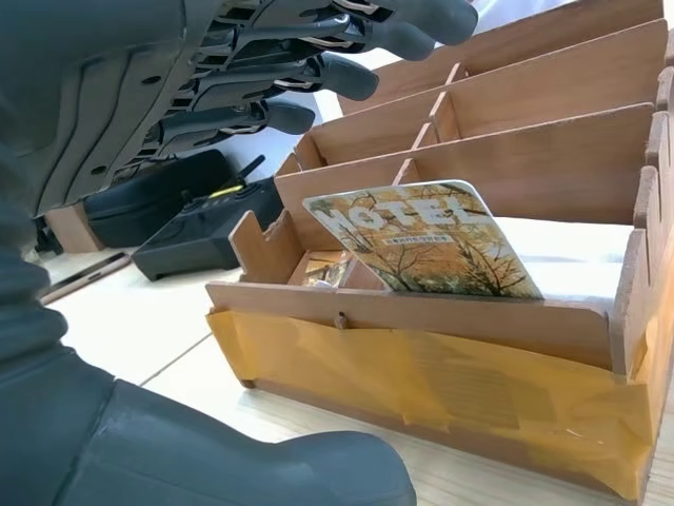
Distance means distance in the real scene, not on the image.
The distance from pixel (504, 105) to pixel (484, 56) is 3.7 centimeters.
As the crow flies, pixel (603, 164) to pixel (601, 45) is 6.0 centimeters.
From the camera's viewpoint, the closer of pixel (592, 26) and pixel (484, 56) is pixel (592, 26).
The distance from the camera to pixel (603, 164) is 16.0 centimeters.
